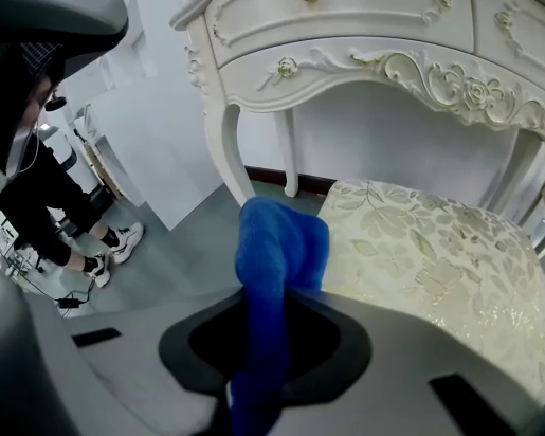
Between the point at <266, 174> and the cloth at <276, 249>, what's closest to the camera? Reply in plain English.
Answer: The cloth at <276, 249> is nearer.
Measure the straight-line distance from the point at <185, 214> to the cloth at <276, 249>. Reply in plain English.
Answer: Roughly 0.949 m in a straight line.
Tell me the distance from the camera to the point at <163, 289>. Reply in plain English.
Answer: Somewhere near 0.619 m.
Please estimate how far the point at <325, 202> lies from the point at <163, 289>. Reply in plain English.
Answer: I get 0.789 m.
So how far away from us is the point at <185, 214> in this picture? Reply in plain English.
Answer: Approximately 0.894 m.
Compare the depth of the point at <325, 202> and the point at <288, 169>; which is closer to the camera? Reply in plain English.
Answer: The nearer one is the point at <325, 202>.
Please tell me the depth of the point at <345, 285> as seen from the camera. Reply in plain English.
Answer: About 0.108 m from the camera.
